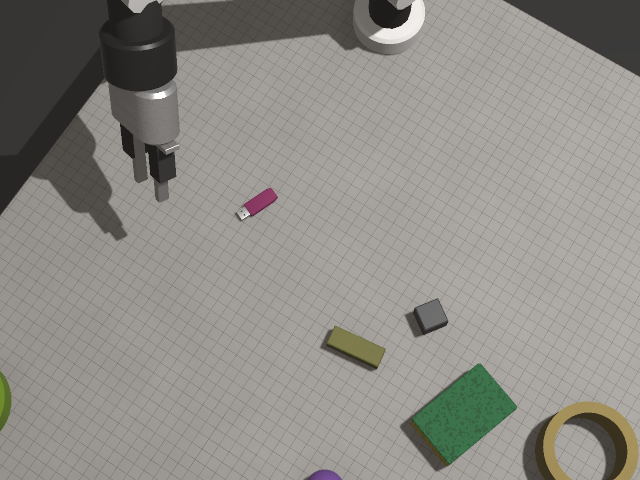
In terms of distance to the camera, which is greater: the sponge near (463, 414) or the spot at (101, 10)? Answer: spot at (101, 10)
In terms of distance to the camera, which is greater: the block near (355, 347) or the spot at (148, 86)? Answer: block near (355, 347)
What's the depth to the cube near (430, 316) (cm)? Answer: 121
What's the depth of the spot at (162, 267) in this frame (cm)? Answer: 126
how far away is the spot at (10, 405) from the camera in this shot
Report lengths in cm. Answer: 121
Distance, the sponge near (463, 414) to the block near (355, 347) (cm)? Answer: 14
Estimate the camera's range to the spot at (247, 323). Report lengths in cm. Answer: 124
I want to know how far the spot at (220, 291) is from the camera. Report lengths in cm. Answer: 125
